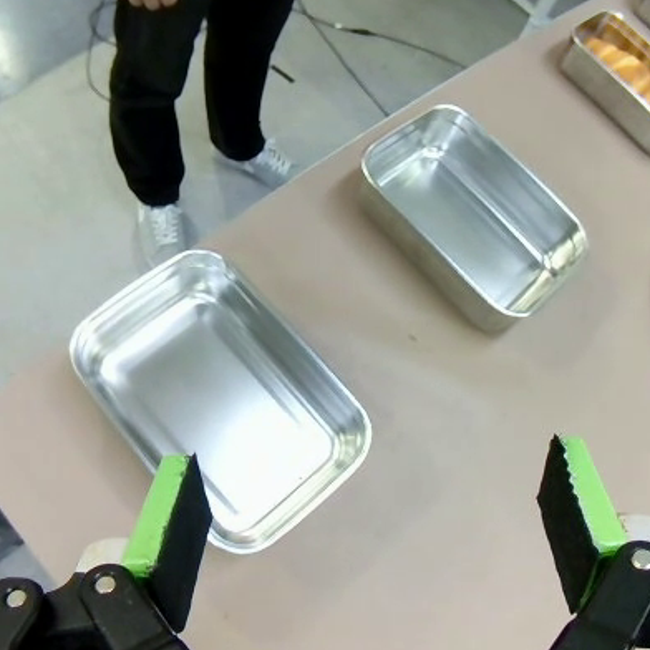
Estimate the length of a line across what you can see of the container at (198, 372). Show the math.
Real size ~ 13.3 cm
Opposite edges: (145, 460), (294, 334)
Size in pixels = sqrt((294 - 145)**2 + (460 - 334)**2) = 195 px
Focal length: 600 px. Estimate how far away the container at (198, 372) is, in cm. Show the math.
Depth = focal length * real size / size in pixels = 600 * 13.3 / 195 = 40.9 cm
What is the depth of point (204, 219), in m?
1.51
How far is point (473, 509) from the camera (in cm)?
42.6
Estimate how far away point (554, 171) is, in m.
0.57
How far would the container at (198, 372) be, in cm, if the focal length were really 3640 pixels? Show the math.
Depth = focal length * real size / size in pixels = 3640 * 13.3 / 195 = 248.3 cm
